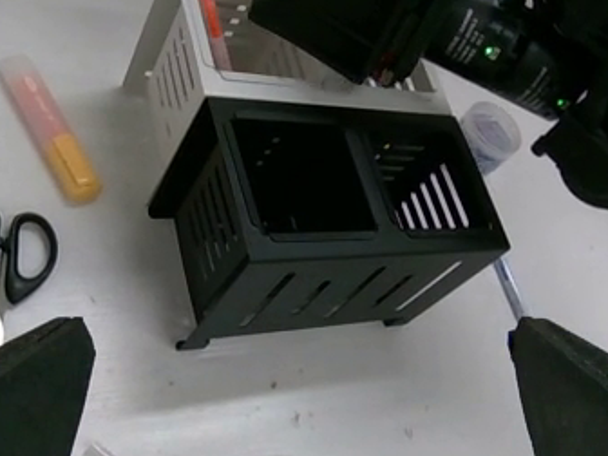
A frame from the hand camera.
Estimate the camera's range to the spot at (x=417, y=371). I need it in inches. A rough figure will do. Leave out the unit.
21

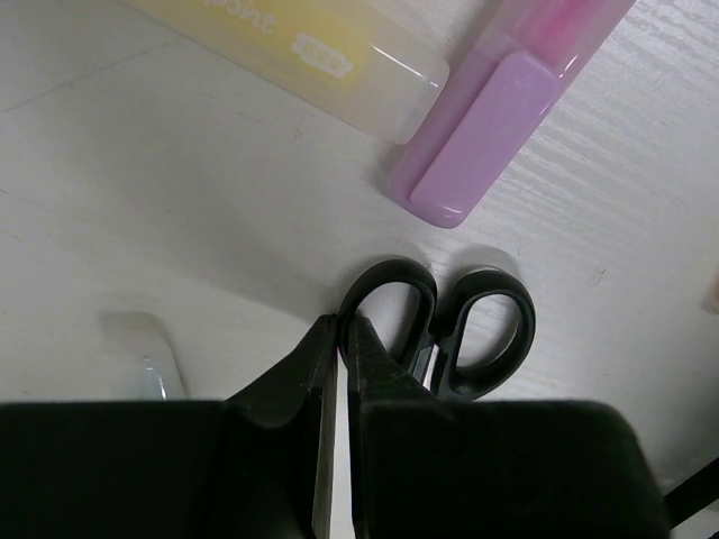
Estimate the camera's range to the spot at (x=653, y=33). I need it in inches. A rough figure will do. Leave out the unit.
4

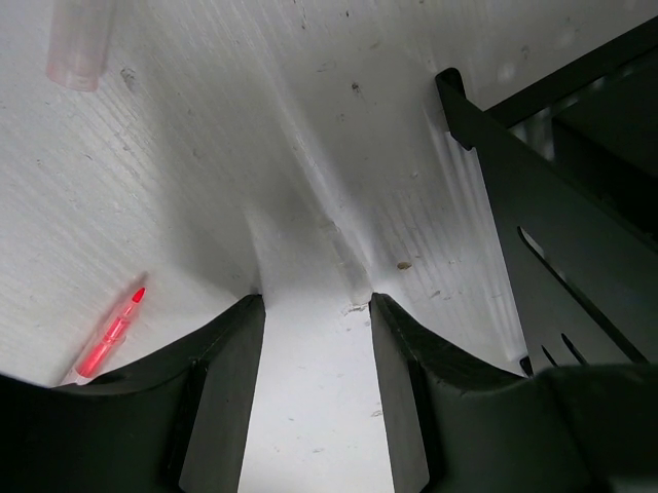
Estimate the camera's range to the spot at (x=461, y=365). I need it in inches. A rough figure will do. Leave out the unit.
3

